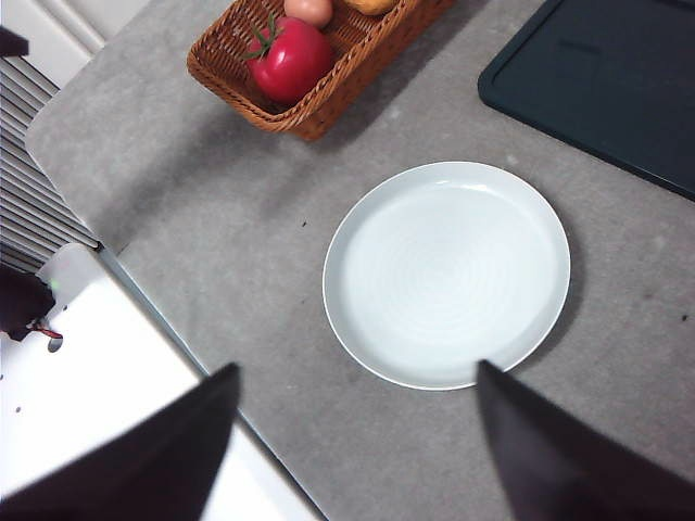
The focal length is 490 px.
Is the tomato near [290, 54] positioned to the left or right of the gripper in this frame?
Left
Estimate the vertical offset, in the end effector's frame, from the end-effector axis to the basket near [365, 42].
Up 9.3 centimeters
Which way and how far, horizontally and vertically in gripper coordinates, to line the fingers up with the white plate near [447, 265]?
Right 7.1 centimeters / down 7.0 centimeters
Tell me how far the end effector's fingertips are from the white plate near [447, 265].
26.9 centimeters
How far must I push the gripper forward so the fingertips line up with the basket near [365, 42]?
36.4 centimeters
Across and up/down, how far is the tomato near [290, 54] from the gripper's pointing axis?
Left 6.0 centimeters / up 8.4 centimeters
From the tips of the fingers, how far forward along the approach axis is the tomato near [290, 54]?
38.0 centimeters
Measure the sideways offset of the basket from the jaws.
Right 0.8 centimeters
